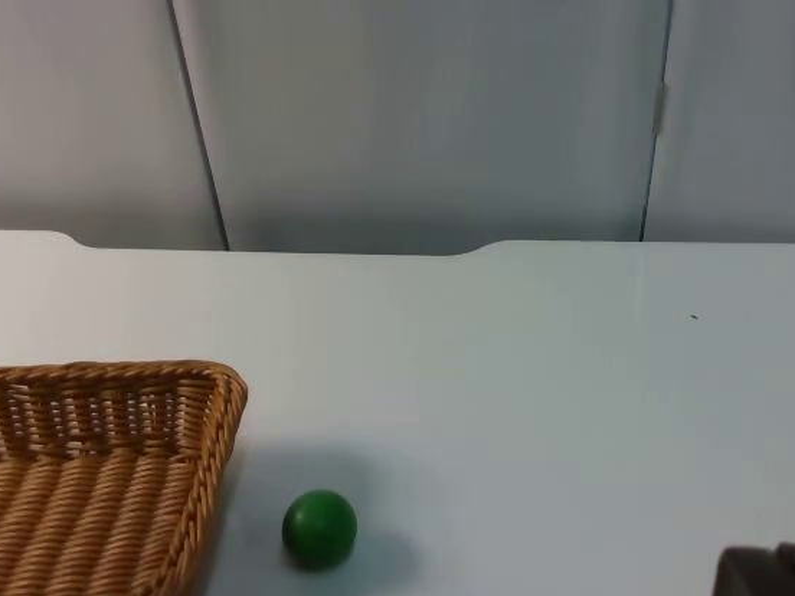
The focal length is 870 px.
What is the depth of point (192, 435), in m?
0.570
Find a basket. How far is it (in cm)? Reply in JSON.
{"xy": [97, 490], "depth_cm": 55.2}
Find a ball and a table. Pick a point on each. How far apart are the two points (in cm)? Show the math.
Ball: pixel (320, 527), depth ≈ 50.1 cm
Table: pixel (586, 403), depth ≈ 62.2 cm
Gap across the image ≈ 18.4 cm
Depth gap = 62.2 − 50.1 = 12.1 cm
Total distance = √(gap across the image² + depth gap²) = √(18.4² + 12.1²) = 22.0 cm
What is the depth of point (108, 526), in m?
0.529
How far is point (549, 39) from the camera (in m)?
0.719
